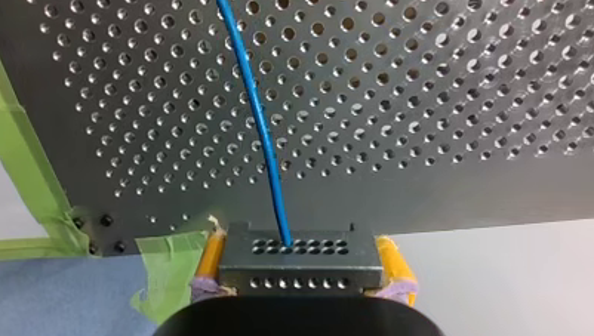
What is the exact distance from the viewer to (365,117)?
1.048ft

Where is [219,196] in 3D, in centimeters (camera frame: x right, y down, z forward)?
(-6.3, 2.3, 36.6)

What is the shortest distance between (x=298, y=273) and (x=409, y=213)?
0.874ft

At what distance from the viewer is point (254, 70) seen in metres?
0.312

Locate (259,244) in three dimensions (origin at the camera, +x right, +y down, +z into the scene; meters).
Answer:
(-0.009, 0.019, 0.112)

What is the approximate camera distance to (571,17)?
0.277 meters

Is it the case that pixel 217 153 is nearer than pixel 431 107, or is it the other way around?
pixel 431 107

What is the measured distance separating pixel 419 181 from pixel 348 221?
6.6 cm

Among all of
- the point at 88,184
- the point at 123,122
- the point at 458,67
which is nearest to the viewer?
the point at 458,67

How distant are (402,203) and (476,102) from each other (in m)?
0.093

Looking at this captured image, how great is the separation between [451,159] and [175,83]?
207 millimetres

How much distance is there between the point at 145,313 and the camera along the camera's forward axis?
37.5 centimetres

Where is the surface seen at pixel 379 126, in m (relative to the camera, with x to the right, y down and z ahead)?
(0.060, -0.030, 0.322)

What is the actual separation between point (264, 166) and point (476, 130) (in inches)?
6.24

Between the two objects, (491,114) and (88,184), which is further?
(88,184)

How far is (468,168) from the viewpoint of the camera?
331 millimetres

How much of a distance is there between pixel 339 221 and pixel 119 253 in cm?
20.5

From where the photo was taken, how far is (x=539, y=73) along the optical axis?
11.57 inches

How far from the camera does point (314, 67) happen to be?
30.6 cm

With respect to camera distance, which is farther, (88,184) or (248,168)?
(88,184)

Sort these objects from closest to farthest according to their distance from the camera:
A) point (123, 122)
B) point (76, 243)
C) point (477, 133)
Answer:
point (477, 133)
point (123, 122)
point (76, 243)

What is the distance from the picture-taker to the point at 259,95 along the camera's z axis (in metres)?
0.320

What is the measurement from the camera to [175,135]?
0.344m
